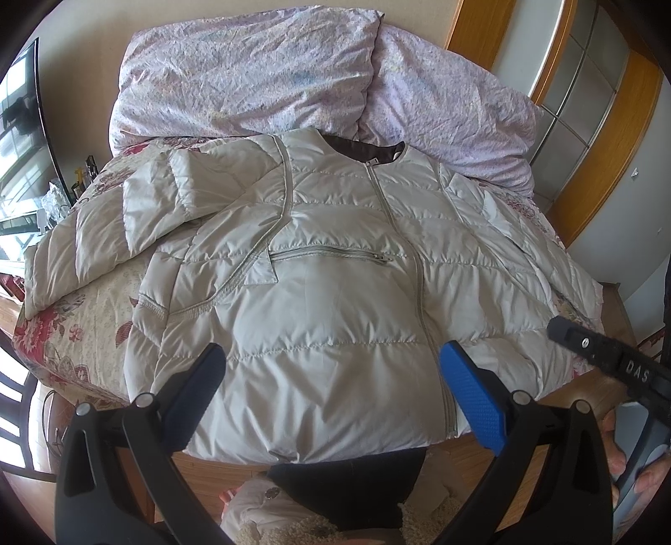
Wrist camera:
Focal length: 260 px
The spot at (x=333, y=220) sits 279 mm from the camera.
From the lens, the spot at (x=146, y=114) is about 383 mm away.
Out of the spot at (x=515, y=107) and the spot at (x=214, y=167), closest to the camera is the spot at (x=214, y=167).
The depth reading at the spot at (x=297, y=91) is 423 mm.
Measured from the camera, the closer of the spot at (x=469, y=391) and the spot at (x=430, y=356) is the spot at (x=469, y=391).
